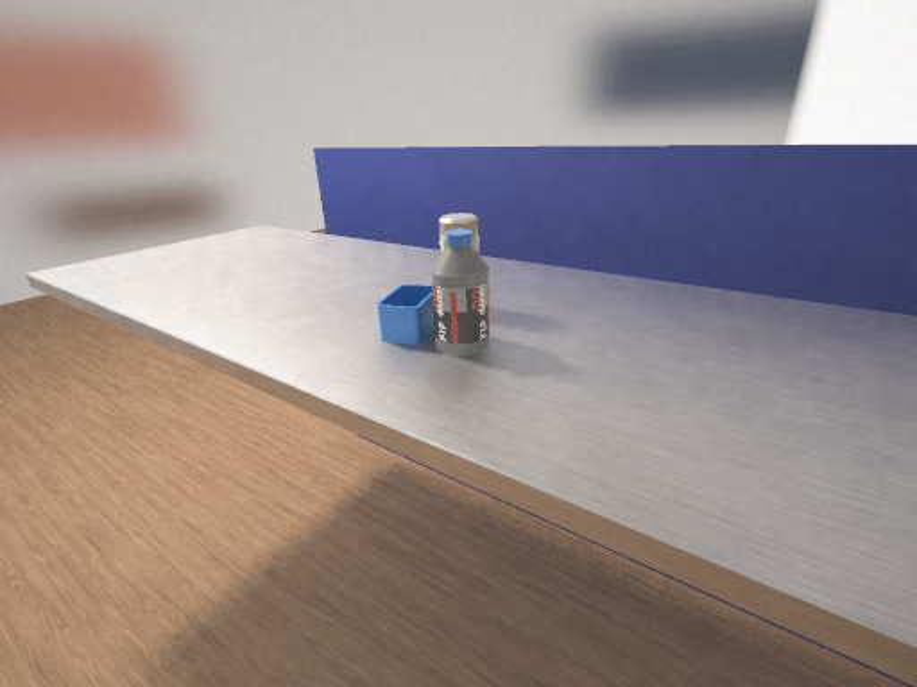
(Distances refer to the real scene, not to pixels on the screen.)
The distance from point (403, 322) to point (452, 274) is 0.098 metres.
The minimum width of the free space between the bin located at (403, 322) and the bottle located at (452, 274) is 0.015 metres.
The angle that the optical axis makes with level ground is 25 degrees.
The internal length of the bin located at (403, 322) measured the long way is 0.079 metres.
